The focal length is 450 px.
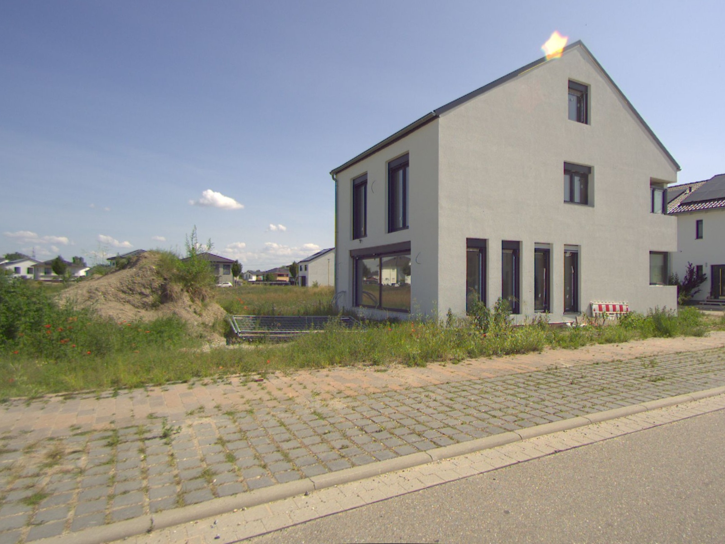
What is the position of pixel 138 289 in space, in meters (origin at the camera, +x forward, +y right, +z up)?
(11.09, -5.33, -0.41)

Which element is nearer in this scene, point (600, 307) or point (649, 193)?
point (600, 307)

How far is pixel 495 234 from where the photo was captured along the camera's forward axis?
537 inches

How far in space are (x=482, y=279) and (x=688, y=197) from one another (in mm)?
24754

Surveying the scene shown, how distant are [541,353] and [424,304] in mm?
5428

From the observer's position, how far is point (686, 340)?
965 cm

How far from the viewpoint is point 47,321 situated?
28.1ft

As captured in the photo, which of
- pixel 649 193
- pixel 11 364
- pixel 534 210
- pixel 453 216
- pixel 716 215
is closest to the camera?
pixel 11 364

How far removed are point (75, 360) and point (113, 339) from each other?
145 cm

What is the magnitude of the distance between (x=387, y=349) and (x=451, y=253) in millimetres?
5595

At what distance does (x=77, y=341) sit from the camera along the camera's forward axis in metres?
8.44

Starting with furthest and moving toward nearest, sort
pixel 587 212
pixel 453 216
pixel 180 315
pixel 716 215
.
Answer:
1. pixel 716 215
2. pixel 587 212
3. pixel 453 216
4. pixel 180 315

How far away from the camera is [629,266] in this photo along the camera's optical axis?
16.5 meters

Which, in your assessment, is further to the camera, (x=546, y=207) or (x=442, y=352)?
(x=546, y=207)

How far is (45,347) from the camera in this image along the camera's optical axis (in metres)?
7.98

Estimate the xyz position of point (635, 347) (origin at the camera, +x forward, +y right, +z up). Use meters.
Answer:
(8.48, 5.41, -1.45)

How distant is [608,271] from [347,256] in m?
10.1

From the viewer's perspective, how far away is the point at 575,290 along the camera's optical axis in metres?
15.3

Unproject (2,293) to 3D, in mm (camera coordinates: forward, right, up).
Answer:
(8598, -6526, -366)

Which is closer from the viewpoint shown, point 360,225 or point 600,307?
point 600,307

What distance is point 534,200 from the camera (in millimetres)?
14373

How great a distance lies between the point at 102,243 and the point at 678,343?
1507 cm

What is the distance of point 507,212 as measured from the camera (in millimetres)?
13859
